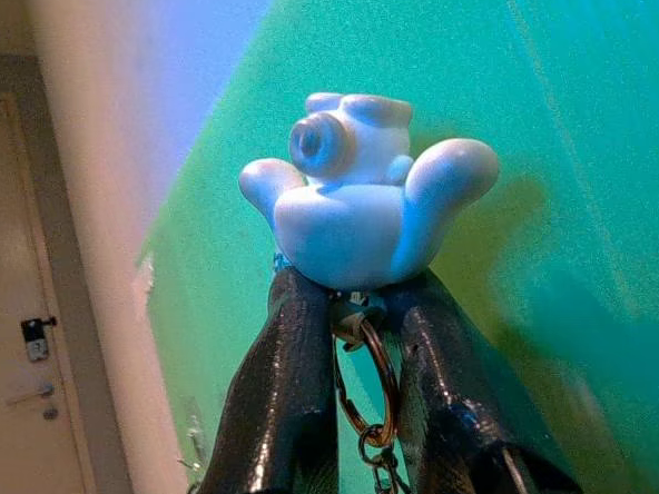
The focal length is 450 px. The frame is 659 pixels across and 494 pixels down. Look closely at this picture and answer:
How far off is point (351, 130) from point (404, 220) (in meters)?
0.02

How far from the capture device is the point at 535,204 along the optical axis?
8.8 cm

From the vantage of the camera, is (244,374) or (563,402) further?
(563,402)

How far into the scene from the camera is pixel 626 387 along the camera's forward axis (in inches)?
3.21

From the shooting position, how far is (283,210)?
0.09 metres

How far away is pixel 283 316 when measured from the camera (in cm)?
7.8

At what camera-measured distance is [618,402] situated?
8.3 centimetres

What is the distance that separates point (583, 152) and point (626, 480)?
6.1 centimetres

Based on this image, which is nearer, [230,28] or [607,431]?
[607,431]

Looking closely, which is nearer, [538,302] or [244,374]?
[244,374]

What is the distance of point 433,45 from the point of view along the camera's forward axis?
0.10 m

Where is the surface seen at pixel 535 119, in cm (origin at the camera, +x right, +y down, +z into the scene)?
(3.9, -2.4, 8.5)

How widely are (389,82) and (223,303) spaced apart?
158mm

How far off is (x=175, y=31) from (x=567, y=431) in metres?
0.24

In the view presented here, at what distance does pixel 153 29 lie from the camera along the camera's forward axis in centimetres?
26.2

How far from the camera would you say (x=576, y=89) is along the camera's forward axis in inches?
3.11

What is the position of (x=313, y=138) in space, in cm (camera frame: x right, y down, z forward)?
(-0.3, -2.0, 8.3)

